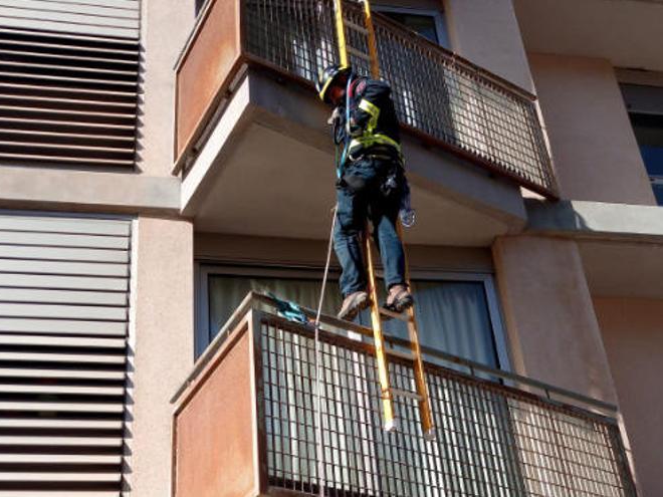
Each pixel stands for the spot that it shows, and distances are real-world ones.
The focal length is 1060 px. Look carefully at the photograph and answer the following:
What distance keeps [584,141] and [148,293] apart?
5706 mm

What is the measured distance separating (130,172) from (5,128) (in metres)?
1.12

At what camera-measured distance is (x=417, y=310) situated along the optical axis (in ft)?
30.5

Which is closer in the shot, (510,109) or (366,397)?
(366,397)

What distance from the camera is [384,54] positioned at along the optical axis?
9.31 metres

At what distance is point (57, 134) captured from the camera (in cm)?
907

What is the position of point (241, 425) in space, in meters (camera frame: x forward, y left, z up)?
(6.13, 0.52, -1.02)

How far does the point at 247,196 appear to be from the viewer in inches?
346

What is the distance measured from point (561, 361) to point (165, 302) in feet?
11.0

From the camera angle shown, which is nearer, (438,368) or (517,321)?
(438,368)

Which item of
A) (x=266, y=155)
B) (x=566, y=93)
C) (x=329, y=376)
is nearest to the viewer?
(x=329, y=376)

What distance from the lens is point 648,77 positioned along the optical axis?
13.0 m

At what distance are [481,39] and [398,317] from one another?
212 inches

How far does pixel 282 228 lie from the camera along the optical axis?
362 inches

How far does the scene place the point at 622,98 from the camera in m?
12.5

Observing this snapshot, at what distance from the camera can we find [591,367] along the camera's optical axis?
8.99m

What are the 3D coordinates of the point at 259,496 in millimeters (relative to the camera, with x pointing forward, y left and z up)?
(5723, 388, -1340)

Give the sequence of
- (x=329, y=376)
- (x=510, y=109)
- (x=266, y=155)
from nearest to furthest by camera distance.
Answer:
1. (x=329, y=376)
2. (x=266, y=155)
3. (x=510, y=109)

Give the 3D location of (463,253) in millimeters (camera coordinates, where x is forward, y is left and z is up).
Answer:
(9737, -1212, -46)

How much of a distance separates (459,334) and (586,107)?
13.4 feet

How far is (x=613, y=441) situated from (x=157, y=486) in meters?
3.48

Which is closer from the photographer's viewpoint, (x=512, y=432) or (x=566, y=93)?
(x=512, y=432)

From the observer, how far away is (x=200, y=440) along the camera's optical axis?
22.6 feet
